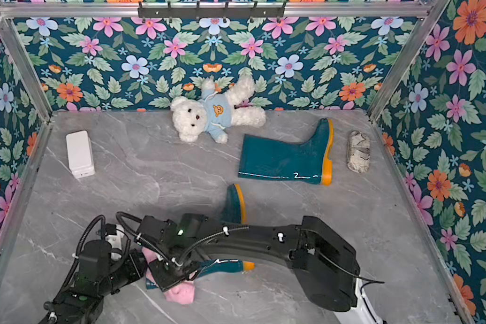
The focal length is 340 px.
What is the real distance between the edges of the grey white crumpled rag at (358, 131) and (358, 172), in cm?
14.6
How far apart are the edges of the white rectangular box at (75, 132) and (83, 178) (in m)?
0.159
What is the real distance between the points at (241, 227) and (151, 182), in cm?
53.5
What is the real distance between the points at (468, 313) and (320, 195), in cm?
44.3
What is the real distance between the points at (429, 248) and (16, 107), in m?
1.297
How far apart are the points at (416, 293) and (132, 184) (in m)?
0.799
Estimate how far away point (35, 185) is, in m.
1.048
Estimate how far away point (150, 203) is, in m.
1.007
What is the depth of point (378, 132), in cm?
123.0
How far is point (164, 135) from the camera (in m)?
1.170
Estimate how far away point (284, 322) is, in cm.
80.0
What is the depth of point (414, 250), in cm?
91.2
